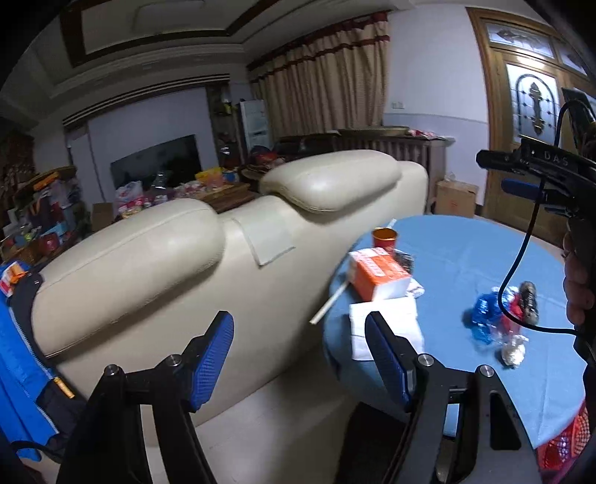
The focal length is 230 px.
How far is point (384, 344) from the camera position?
8.7 cm

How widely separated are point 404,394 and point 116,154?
161.65 inches

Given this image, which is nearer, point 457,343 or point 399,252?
point 457,343

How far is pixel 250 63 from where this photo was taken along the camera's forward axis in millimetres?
3192

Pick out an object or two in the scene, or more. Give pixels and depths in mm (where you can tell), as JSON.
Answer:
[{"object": "red cup", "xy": [386, 240], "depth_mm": 530}, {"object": "blue cloth", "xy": [466, 246], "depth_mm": 575}, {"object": "foil ball", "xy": [514, 352]}, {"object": "blue jacket", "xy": [19, 354]}, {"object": "orange-and-white carton", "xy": [380, 276], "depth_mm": 411}, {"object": "thin white stick", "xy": [327, 303]}]

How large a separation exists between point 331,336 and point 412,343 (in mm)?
158

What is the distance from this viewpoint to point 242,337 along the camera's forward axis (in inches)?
21.04

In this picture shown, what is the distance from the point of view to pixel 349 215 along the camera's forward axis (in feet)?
2.141

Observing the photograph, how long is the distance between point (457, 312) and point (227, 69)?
475.8 cm

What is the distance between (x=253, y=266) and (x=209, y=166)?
3.885 meters

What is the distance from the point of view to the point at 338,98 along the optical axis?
2.598 m

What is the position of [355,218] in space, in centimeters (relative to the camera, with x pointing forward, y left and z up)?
(67.5, -18.0, 11.5)

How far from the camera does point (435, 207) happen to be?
2.076 meters

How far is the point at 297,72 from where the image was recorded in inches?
107.67

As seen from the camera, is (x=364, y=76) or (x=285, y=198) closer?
(x=285, y=198)

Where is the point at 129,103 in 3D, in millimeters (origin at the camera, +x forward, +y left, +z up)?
(2287, 2671, 2448)

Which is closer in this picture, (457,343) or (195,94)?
(457,343)

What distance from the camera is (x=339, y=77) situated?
2396 millimetres
